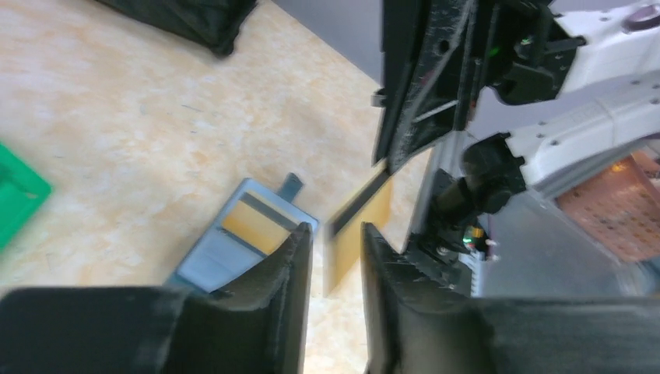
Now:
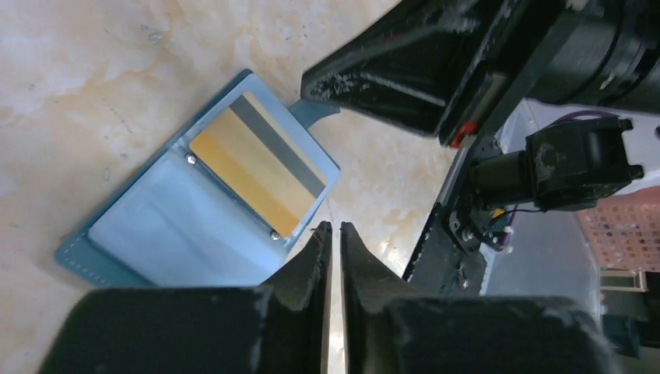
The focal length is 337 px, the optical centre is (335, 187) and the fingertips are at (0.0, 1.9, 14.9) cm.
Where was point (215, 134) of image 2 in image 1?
[234, 216]
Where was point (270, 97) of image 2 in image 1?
[264, 189]
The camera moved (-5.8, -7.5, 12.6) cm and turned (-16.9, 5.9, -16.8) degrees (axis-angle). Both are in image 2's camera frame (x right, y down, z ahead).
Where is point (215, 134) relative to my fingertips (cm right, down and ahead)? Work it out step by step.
Same point in image 1: (234, 216)
Lens distortion: small
With the camera's turn undone = (234, 216) rotated by (16.9, -5.9, 16.8) degrees = (202, 78)
Parallax in y = 78 - 134 = -56 px
Pixels from centre = 78 - 187 = -109 px
Depth = (focal length * move down - pixels from centre * move ahead) / parallax = (337 * (-7.5) - (-109) * 12.6) / (-56) = (-2527.5 - (-1373.4)) / (-56) = -1154.1 / (-56) = 20.6 cm
Right of the camera = (x - centre x) * depth / focal length = (215 - 335) * 20.6 / 337 = -7.3 cm
Down from the camera = (y - centre y) * depth / focal length = (134 - 187) * 20.6 / 337 = -3.2 cm
Offset = (right, down, depth) - fingertips = (-7.3, -3.2, 20.6) - (0.0, 1.9, 14.9) = (-7.3, -5.1, 5.7) cm
If I closed now, would that point be between the fingertips? no
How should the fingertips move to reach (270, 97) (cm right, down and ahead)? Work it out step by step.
Same point in image 1: (264, 189)
Lens distortion: small
With the camera's turn undone = (264, 189) rotated by (16.9, -5.9, 16.8) degrees = (240, 58)
Parallax in y = 58 - 97 = -39 px
Pixels from centre = 58 - 187 = -129 px
Depth = (focal length * move down - pixels from centre * move ahead) / parallax = (337 * (-7.5) - (-129) * 12.6) / (-39) = (-2527.5 - (-1625.4)) / (-39) = -902.1 / (-39) = 23.1 cm
Right of the camera = (x - centre x) * depth / focal length = (270 - 335) * 23.1 / 337 = -4.5 cm
Down from the camera = (y - centre y) * depth / focal length = (97 - 187) * 23.1 / 337 = -6.2 cm
Offset = (right, down, depth) - fingertips = (-4.5, -6.2, 23.1) - (0.0, 1.9, 14.9) = (-4.5, -8.1, 8.2) cm
If I closed now, would that point be between the fingertips? no
